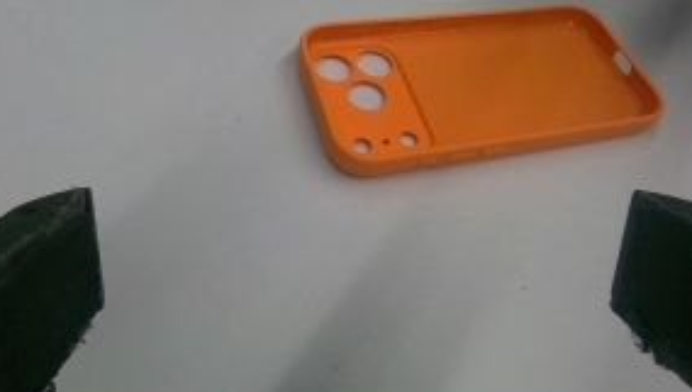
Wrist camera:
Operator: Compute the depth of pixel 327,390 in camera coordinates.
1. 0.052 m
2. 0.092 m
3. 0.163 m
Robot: 3
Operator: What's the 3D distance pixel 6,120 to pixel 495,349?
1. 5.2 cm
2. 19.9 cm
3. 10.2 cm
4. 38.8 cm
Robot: 2
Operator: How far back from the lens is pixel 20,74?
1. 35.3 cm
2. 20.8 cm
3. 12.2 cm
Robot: 2
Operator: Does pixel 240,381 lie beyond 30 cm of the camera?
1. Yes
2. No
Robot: 2
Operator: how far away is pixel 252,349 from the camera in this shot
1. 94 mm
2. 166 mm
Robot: 2
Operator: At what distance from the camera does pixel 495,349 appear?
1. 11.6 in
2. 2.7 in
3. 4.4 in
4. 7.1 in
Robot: 4
